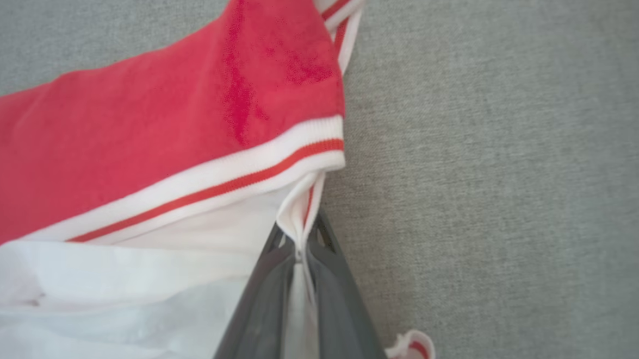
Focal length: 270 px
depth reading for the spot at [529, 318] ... 0.096 m
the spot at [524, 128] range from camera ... 0.109 m
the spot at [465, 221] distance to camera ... 0.104 m
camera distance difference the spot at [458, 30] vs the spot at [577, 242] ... 0.021 m
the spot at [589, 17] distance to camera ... 0.120 m
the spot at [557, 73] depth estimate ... 0.114 m
